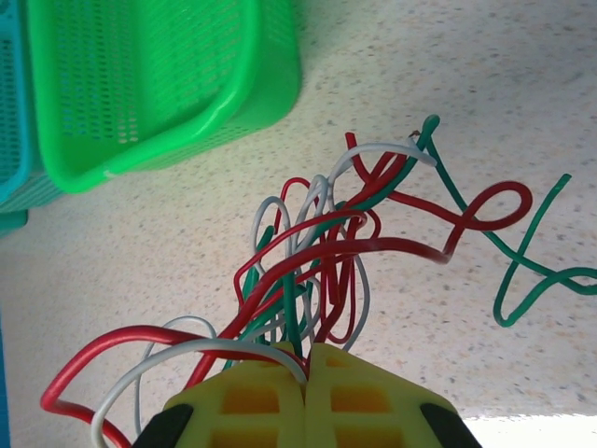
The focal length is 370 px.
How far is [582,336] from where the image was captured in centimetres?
19.0

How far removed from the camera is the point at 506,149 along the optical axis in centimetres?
21.0

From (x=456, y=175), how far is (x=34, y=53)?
384 mm

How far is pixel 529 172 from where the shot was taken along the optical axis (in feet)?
0.669

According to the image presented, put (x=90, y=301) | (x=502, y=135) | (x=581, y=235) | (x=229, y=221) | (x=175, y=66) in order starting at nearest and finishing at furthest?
(x=581, y=235), (x=502, y=135), (x=229, y=221), (x=175, y=66), (x=90, y=301)

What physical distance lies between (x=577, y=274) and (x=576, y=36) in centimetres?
12.7

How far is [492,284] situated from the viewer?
0.214m

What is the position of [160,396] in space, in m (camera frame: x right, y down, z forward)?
(-0.148, 0.180, 0.386)

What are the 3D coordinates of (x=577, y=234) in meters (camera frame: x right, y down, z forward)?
(0.147, 0.004, 0.192)

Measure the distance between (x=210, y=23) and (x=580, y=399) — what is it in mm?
398

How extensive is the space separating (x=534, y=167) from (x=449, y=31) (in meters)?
0.101

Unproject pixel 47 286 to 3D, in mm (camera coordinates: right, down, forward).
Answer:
(-380, 88, 543)

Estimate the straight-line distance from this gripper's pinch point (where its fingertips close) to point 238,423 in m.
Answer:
0.036

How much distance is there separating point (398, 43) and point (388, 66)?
16 mm

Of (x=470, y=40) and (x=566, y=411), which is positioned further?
(x=470, y=40)

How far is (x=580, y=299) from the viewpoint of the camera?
7.50 inches

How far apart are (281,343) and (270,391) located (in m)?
0.019

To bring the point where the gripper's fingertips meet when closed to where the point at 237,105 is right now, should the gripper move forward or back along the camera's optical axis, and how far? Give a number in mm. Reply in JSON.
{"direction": "forward", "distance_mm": 112}

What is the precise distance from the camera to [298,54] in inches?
11.29

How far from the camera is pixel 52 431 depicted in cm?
52.4

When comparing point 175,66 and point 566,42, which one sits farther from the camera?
point 175,66

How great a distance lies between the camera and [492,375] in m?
0.213

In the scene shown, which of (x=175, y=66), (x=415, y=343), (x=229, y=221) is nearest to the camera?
(x=415, y=343)

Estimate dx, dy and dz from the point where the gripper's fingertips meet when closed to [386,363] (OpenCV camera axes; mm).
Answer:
(58, 58, 156)

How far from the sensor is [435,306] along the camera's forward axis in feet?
0.760

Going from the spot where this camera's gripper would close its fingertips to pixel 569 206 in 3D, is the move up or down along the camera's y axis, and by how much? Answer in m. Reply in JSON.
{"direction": "up", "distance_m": 0.046}
